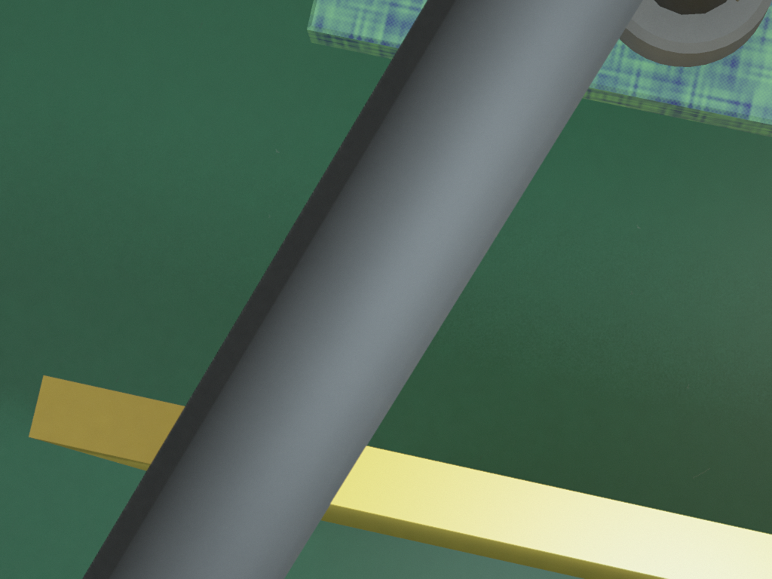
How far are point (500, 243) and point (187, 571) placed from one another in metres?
1.163

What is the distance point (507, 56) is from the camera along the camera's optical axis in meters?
0.547

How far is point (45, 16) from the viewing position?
177.0 cm

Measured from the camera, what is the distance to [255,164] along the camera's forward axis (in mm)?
1746

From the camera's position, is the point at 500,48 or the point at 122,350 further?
the point at 122,350

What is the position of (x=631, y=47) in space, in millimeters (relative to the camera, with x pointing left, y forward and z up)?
(-117, 1023, 115)

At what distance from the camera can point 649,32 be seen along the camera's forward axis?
99.5 cm

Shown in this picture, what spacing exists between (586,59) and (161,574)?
0.179m

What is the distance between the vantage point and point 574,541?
0.665 meters

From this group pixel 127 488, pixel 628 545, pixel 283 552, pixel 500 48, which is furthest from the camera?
pixel 127 488

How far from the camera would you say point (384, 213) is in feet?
1.829

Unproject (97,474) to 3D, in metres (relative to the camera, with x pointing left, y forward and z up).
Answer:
(0.231, 1.719, -0.148)

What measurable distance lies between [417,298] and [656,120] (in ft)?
3.927

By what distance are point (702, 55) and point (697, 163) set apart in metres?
0.733

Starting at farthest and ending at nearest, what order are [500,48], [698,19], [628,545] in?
[698,19] → [628,545] → [500,48]

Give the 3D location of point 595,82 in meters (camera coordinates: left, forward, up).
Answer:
(-0.101, 1.029, 0.099)

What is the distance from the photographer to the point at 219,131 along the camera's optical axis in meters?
1.751

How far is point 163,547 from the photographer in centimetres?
58.1

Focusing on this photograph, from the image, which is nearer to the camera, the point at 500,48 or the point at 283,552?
the point at 500,48

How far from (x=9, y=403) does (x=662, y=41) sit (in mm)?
877

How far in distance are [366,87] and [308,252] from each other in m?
1.193

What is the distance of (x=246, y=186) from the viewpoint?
1.744m
